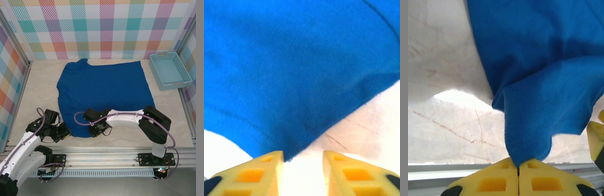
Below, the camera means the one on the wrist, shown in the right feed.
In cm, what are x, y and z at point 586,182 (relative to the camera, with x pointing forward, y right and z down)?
(6.3, 3.0, 3.1)

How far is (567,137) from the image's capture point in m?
0.213

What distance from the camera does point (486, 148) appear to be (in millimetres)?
157

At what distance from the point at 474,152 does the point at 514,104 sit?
0.219 ft

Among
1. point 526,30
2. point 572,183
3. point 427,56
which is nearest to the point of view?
point 572,183

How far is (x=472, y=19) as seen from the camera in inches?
4.08

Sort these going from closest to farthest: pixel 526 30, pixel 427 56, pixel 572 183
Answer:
pixel 572 183, pixel 427 56, pixel 526 30

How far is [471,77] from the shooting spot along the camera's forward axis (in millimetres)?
120

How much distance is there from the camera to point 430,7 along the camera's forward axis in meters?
0.092

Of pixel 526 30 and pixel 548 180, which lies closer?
pixel 548 180

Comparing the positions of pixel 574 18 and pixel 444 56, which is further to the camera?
pixel 574 18

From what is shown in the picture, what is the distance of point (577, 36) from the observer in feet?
0.483

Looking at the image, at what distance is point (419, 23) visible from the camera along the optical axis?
0.306 feet

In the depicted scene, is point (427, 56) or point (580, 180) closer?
point (580, 180)

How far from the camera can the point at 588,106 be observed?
0.193 meters

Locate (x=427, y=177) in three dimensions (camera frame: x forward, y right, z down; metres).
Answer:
(0.148, -0.064, 0.065)

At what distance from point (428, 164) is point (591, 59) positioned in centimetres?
16.0

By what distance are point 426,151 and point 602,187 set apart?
1.348ft

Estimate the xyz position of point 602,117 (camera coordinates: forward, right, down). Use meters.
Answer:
(0.206, 0.116, 0.024)

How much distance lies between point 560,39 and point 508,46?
1.85 inches

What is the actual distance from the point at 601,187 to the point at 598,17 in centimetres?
38.3

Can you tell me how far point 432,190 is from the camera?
0.155 meters

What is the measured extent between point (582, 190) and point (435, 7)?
106 millimetres
